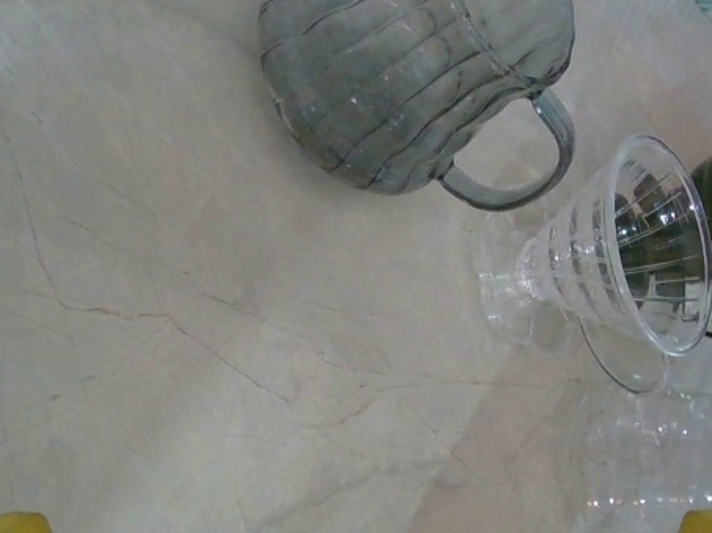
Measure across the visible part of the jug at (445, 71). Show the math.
True size ≈ 11.3 cm
Endpoints: (263, 71), (563, 71)
Apparent size = 563 − 263 = 300 px
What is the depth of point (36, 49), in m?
0.200
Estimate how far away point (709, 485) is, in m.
0.474
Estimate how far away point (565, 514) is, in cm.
35.1
